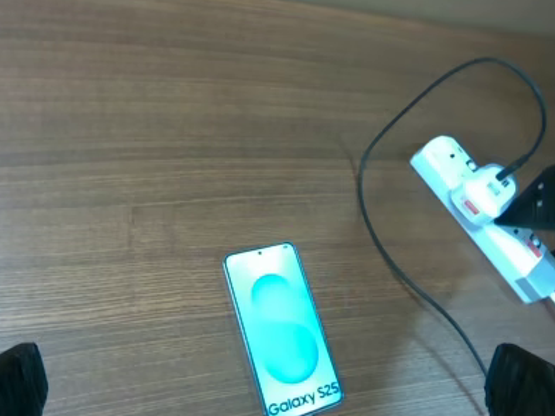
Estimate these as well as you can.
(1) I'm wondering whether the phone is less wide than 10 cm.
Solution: Yes.
